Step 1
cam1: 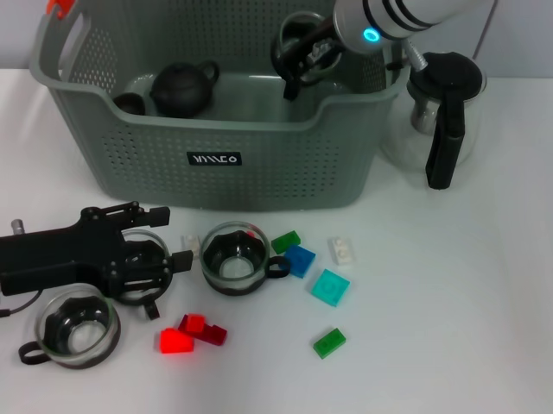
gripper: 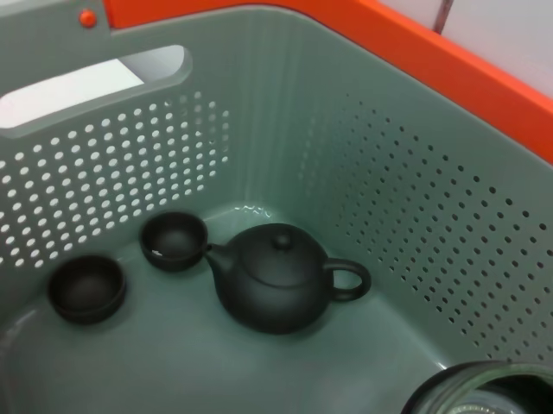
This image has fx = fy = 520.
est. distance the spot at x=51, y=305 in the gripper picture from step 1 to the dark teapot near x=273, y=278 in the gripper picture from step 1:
14.9cm
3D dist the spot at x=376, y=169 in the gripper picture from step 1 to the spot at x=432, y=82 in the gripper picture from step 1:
7.1cm
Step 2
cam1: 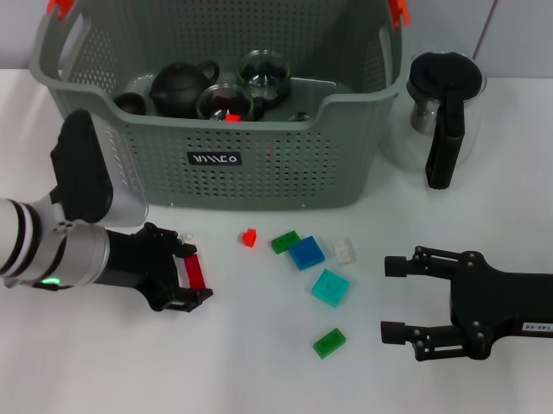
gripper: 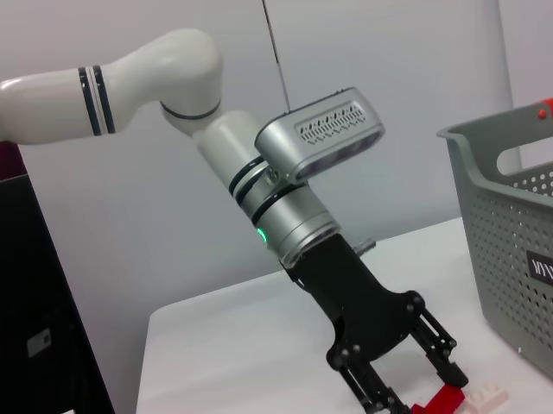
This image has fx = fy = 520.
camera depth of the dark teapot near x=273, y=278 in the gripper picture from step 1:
34.1cm
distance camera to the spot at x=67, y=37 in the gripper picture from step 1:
25.1cm
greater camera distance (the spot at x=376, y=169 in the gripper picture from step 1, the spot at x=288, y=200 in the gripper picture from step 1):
the spot at x=288, y=200 in the gripper picture from step 1
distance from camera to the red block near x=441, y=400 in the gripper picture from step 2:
40.7cm
